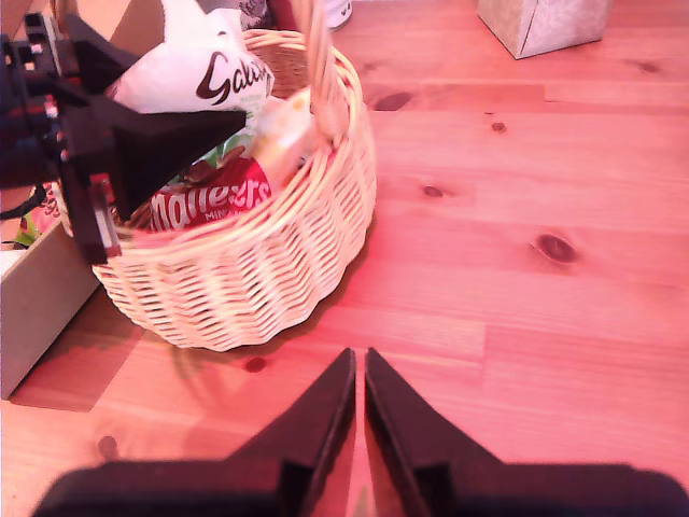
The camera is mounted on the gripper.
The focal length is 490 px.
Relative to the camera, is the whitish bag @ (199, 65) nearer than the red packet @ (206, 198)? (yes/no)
Yes.
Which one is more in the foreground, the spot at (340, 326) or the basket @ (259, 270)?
basket @ (259, 270)
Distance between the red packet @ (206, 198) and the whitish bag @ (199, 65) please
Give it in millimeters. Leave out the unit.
85
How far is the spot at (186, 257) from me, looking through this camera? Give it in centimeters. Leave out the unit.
24.3
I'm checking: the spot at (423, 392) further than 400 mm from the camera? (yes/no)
No.
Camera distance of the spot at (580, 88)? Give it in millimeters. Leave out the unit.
458
